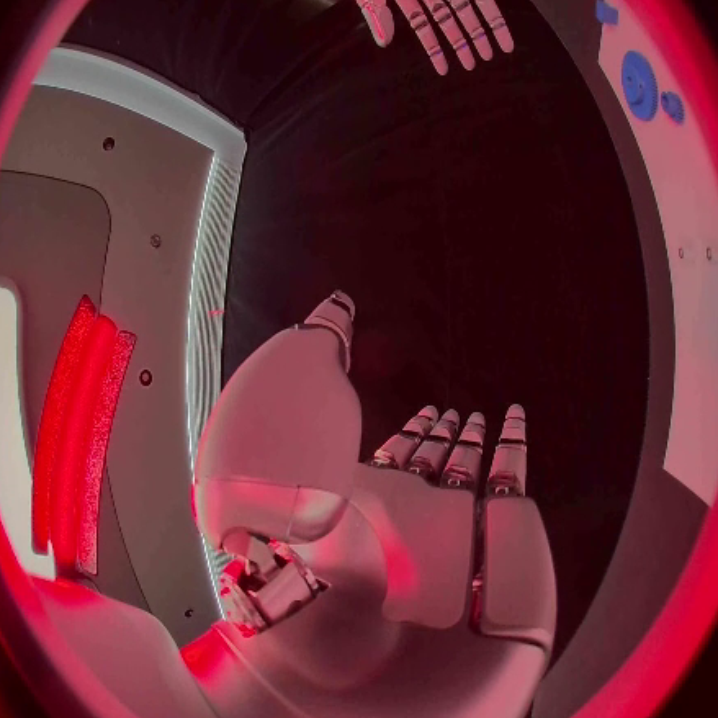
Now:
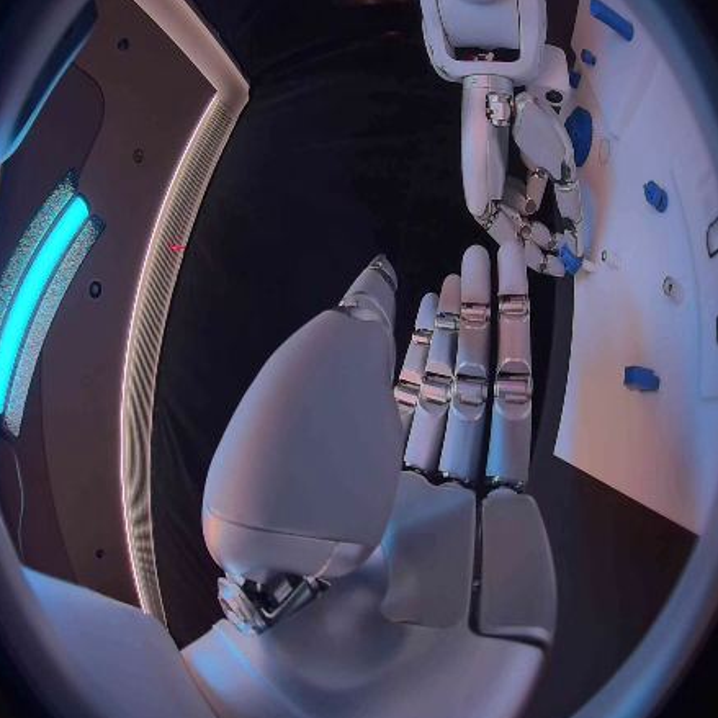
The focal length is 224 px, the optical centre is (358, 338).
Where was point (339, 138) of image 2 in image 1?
[348, 150]
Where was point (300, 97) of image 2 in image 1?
[296, 124]
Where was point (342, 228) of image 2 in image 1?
[378, 244]
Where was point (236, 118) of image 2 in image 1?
[240, 169]
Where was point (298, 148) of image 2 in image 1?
[310, 175]
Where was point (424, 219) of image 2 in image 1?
[463, 207]
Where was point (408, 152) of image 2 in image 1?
[425, 139]
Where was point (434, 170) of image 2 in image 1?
[458, 149]
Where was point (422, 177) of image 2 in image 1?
[448, 160]
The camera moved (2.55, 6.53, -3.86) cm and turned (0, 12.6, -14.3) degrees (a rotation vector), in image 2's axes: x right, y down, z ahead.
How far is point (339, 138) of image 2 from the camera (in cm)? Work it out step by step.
In image 1: (348, 150)
Lens distortion: too large to triangulate
Estimated depth ≈ 80.2 cm
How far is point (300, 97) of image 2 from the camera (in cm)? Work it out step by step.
In image 1: (296, 124)
Lens distortion: too large to triangulate
Estimated depth ≈ 98.6 cm
